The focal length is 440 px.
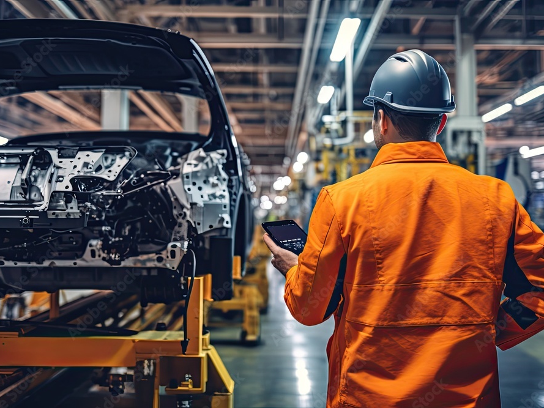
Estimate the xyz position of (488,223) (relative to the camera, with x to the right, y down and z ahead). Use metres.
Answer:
(0.56, 0.05, 1.15)

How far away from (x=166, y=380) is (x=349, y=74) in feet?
18.4

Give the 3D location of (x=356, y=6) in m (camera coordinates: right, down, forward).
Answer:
(1.14, -2.68, 5.94)

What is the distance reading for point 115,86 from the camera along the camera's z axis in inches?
117

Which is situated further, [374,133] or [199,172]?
[199,172]

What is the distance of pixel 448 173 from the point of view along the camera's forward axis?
1.18 m

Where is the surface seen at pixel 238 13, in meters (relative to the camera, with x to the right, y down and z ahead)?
(-0.50, -2.85, 6.48)

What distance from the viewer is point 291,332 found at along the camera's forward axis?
492 centimetres

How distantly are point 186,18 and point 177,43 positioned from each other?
5.50 metres

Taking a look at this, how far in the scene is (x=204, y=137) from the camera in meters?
3.21

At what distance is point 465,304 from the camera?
3.63 ft

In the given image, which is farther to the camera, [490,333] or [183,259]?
[183,259]

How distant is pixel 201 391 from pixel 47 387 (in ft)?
5.24

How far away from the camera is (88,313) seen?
11.1 ft

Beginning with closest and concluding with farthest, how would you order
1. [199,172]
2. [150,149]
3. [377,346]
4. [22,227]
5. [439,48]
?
[377,346], [22,227], [199,172], [150,149], [439,48]

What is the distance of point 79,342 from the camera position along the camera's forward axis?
213 centimetres

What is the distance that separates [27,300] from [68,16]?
3.89 m

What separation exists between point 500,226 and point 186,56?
6.04ft

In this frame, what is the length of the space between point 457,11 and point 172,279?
604cm

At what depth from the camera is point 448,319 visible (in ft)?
3.60

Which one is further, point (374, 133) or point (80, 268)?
point (80, 268)

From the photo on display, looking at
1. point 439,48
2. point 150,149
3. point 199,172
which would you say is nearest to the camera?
point 199,172

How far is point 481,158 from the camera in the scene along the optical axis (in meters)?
5.89
